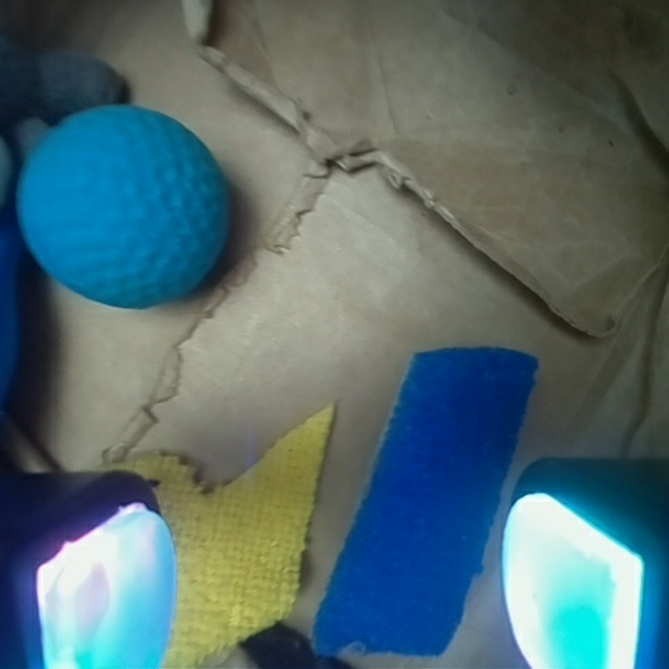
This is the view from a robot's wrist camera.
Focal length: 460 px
To line the teal ball up horizontally with the blue sponge in the image, which way should it not slide, left or right?

Left

For the blue sponge to have a larger x coordinate than the teal ball, which way must the x-axis increase across the image: right or left?

Right

If this image loads line by line from the bottom up, which of the blue sponge or the teal ball appears on screen first?

The blue sponge

